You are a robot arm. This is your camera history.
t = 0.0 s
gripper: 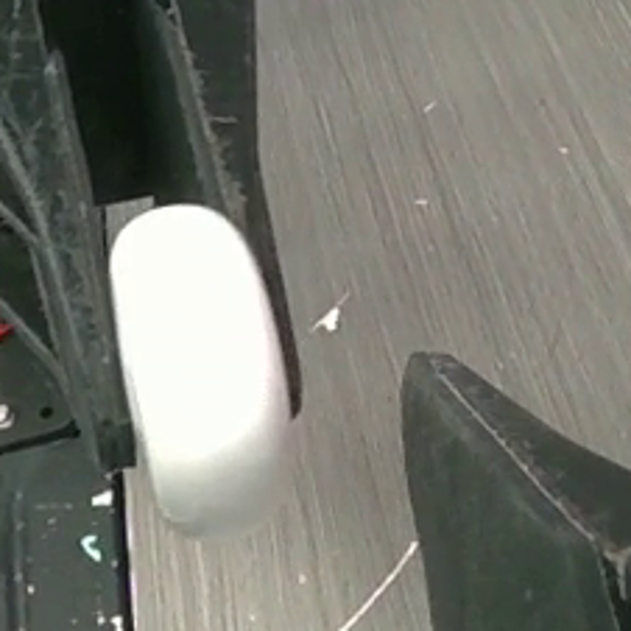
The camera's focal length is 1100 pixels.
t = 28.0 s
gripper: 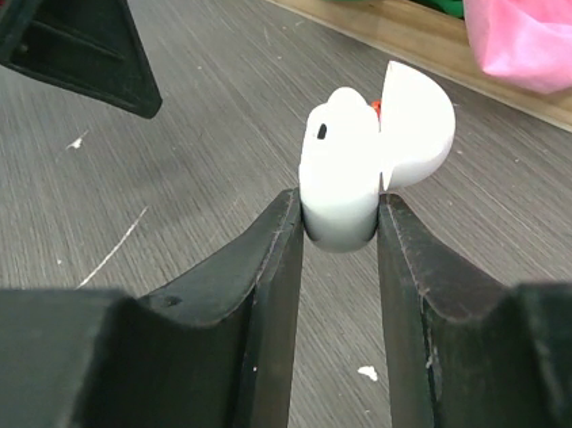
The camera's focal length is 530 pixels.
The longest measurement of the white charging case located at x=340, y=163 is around 0.05 m.
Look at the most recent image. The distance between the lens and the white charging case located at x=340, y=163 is 0.13 m.
